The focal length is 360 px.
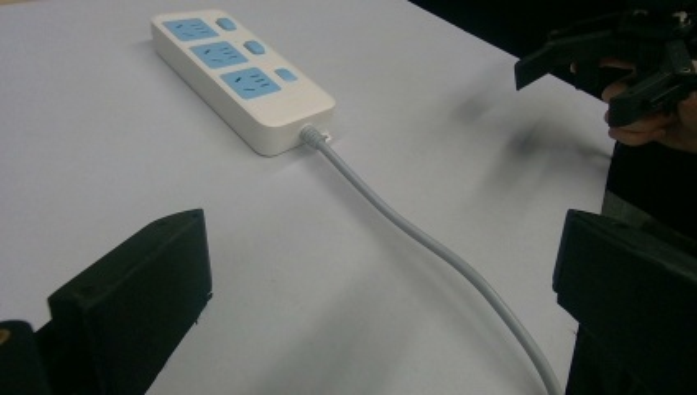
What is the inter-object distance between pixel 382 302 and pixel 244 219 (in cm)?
9.8

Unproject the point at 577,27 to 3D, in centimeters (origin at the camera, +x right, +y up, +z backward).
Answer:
(20.4, 15.2, -31.5)

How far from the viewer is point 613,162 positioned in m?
0.40

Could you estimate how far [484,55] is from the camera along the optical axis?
1.626ft

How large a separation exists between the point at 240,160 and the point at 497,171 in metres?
0.22

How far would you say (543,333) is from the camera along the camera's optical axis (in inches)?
8.82

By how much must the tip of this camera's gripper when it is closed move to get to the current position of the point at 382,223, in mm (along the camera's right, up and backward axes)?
(14, -10, -135)

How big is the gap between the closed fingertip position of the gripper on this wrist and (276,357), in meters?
0.10

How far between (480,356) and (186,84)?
291mm

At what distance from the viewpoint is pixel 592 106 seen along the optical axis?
1.568 ft

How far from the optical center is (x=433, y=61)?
0.44 metres

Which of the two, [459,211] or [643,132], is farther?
[643,132]

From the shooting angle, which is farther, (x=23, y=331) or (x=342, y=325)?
(x=342, y=325)

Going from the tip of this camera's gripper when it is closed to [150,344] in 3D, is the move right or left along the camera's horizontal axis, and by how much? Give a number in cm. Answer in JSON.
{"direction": "left", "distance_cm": 4.7}

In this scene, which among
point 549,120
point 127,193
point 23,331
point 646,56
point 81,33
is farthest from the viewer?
point 549,120

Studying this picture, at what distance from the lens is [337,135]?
30.0cm

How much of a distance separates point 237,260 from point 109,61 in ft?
0.69

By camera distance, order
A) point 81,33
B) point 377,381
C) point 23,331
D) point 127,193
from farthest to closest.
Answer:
point 81,33, point 127,193, point 377,381, point 23,331

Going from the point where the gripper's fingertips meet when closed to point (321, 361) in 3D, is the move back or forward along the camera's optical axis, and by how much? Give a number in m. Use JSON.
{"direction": "forward", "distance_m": 0.066}

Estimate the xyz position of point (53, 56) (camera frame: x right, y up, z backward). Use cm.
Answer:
(-22.7, 10.9, -27.3)

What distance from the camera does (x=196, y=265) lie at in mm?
80

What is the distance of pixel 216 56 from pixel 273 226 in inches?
5.87

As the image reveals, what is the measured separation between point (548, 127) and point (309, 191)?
31.0 centimetres

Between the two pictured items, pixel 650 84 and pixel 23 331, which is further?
pixel 650 84

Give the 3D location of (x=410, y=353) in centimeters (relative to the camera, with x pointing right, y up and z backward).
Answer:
(3.3, -8.4, -19.4)

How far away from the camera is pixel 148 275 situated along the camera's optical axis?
0.07 m

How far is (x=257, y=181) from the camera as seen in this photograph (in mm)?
244
